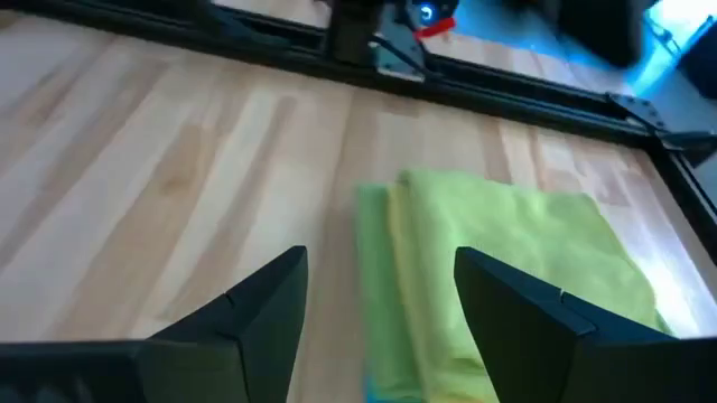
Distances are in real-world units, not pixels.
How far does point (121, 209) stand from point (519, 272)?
0.873 feet

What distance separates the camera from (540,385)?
6.8cm

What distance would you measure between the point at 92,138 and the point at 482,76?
0.392 meters

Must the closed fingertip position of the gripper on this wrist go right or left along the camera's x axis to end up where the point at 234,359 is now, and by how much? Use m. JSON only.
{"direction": "left", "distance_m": 0.029}

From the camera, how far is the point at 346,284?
251mm

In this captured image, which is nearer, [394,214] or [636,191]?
[394,214]

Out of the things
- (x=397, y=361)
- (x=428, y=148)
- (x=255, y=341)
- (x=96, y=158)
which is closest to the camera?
(x=255, y=341)

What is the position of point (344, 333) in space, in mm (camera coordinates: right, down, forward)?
(-8, 84, 230)

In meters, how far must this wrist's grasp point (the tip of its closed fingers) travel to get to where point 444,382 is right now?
0.103

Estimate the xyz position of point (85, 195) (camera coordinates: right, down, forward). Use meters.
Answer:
(-0.194, -0.004, 0.258)

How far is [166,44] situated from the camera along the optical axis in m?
0.388

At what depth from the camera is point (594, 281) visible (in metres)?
0.224

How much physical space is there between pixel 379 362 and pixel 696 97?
134.55 inches

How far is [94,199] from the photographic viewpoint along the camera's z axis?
10.12 inches

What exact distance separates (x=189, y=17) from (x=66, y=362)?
0.432 meters

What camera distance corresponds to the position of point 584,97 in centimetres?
43.2

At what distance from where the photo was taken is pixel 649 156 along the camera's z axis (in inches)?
16.40

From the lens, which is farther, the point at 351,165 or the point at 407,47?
the point at 407,47

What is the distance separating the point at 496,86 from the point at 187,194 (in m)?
0.347

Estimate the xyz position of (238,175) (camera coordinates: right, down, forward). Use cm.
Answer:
(-9.6, -2.0, 29.4)

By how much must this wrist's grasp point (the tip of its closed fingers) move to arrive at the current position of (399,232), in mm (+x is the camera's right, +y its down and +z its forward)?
(16, 2, 127)

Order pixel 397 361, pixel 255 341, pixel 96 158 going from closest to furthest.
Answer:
1. pixel 255 341
2. pixel 397 361
3. pixel 96 158

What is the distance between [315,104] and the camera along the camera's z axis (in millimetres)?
368

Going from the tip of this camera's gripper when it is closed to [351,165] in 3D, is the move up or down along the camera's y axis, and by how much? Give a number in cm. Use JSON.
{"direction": "up", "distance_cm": 5.0}

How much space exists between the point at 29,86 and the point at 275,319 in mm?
381

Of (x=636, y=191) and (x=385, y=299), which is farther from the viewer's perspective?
(x=636, y=191)

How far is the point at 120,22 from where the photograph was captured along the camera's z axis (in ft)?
1.248
